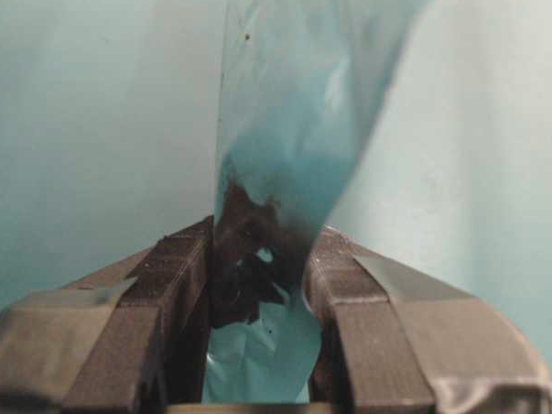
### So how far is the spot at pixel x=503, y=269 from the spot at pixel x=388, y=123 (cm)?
About 6.7 cm apart.

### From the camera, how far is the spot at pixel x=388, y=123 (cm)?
Maybe 21.9 cm.

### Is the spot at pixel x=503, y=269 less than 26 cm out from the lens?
yes

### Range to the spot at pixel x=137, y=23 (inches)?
Looks like 8.9 in.

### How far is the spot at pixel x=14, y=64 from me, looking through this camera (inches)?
Roughly 8.1 in.

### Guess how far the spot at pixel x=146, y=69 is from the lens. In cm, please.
Looks like 21.4 cm.

